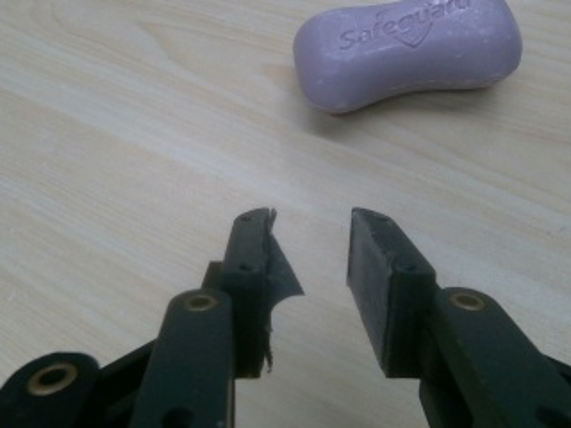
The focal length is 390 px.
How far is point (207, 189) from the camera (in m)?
0.17
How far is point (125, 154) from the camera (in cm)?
18.8
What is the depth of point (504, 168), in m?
0.16
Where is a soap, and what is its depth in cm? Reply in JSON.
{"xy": [407, 52], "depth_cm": 15.2}
